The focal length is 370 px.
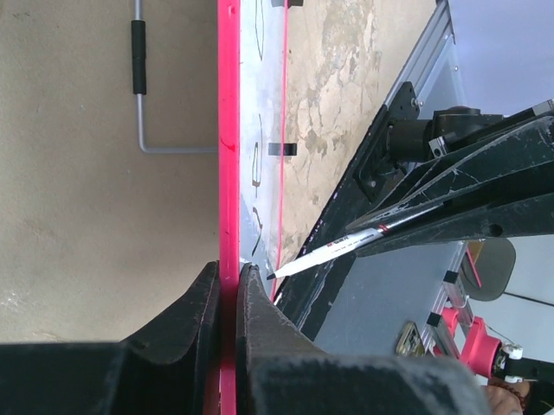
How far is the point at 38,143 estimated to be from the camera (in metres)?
0.23

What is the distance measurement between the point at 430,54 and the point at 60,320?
685mm

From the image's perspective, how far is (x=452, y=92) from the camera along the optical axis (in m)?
0.76

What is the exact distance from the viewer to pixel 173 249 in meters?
0.33

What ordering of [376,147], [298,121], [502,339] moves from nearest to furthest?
[298,121]
[376,147]
[502,339]

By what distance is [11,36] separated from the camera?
0.708ft

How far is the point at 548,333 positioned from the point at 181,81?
9.114ft

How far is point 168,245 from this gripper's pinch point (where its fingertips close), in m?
0.19

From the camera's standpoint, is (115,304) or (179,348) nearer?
(179,348)

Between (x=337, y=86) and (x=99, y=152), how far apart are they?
0.32m

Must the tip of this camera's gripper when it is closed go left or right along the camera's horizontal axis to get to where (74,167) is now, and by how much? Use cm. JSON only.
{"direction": "left", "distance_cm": 12.6}

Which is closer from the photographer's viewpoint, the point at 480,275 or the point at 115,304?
the point at 115,304

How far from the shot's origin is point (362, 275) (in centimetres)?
59.3

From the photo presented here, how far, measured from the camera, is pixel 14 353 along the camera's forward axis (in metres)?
0.03

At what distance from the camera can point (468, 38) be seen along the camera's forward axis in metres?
0.72

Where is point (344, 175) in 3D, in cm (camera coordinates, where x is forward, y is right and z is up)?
(52.3, 9.2, 4.5)

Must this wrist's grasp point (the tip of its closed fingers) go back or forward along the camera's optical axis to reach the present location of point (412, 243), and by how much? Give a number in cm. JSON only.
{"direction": "forward", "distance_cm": 8.9}

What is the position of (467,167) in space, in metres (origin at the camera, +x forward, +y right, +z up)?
(0.218, 0.108, 0.023)

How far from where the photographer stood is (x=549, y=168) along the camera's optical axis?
204 mm

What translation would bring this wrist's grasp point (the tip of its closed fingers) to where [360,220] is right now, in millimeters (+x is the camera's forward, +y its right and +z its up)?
(109, 74, 16)

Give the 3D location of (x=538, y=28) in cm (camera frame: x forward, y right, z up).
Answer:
(64.7, 43.5, 29.9)

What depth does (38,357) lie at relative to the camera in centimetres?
3.2

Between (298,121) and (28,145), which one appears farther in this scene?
(298,121)

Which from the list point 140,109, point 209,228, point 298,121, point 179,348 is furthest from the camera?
point 298,121

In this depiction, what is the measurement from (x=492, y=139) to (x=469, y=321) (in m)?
1.00

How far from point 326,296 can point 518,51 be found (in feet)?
1.87

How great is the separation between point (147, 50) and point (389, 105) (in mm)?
406
